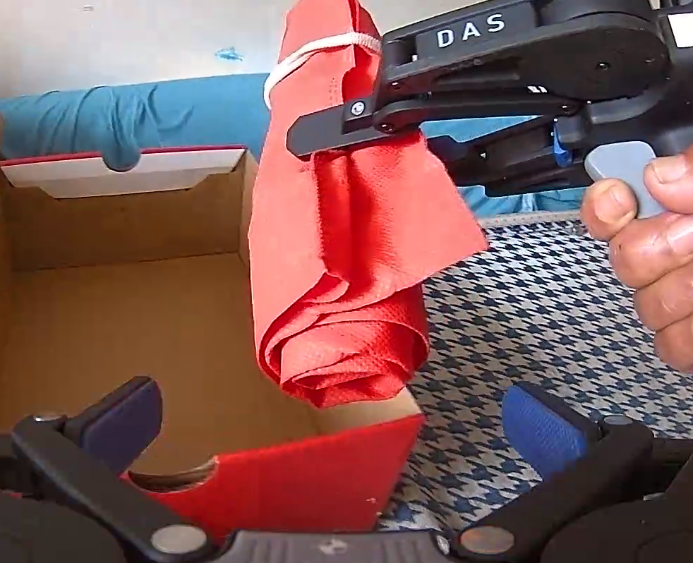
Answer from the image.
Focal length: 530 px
farther one between point (612,196) and point (638,463): Point (612,196)
point (523,528) depth: 6 centimetres
closer: point (571,109) or point (346,175): Point (571,109)
which farther point (81,94) vs point (551,280): Point (551,280)
true distance point (638,463) to point (346,175): 14 centimetres
